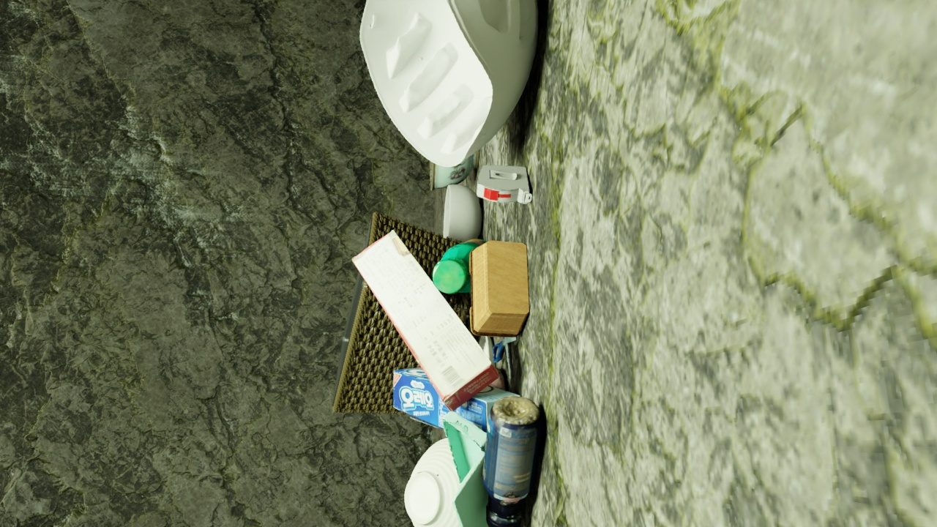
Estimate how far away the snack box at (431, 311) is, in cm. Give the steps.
Endpoints: (375, 241), (476, 393)
True size ~ 23.6 cm
Size in the image = sqrt((476 - 375)**2 + (393 - 241)**2) = 182 px
Focal length ~ 670 px
Distance from the camera = focal length * true size / size in the image = 670 * 23.6 / 182 = 86.9 cm
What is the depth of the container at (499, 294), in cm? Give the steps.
Endpoints: (499, 241), (499, 336)
True size ~ 11.4 cm
Size in the image = 336 - 241 = 95 px
Distance from the camera = focal length * true size / size in the image = 670 * 11.4 / 95 = 80.4 cm
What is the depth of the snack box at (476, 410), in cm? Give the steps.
Endpoints: (393, 371), (502, 398)
True size ~ 14.7 cm
Size in the image = sqrt((502 - 393)**2 + (398 - 371)**2) = 112 px
Distance from the camera = focal length * true size / size in the image = 670 * 14.7 / 112 = 87.9 cm
